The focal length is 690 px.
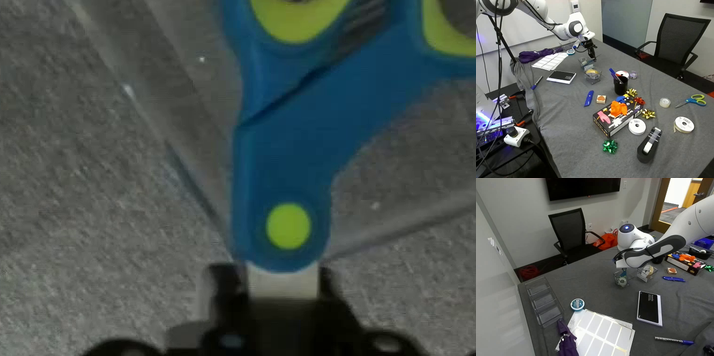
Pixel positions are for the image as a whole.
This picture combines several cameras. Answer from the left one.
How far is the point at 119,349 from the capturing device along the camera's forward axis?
0.116 m

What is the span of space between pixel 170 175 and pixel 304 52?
0.111 metres

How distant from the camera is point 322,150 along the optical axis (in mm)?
138

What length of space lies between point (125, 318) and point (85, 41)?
0.392 feet

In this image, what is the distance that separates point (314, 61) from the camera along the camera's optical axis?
13.3 cm

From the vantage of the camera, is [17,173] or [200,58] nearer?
[200,58]

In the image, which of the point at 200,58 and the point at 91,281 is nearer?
the point at 200,58

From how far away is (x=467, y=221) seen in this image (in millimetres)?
243

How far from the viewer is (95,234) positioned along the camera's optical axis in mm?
249

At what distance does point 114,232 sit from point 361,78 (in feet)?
0.454

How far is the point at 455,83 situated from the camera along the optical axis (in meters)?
0.215

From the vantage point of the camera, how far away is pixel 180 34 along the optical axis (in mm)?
204

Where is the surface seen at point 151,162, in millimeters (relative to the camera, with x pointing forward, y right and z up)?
(231, -29, 5)

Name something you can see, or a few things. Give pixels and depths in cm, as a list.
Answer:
- blue-and-lime scissors (287, 152): 13.7 cm

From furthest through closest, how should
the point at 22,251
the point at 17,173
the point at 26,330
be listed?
1. the point at 26,330
2. the point at 22,251
3. the point at 17,173

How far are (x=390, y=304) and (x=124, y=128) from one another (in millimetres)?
122

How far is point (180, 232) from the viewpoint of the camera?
0.248 metres

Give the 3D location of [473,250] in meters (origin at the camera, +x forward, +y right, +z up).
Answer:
(0.251, 0.081, -0.026)
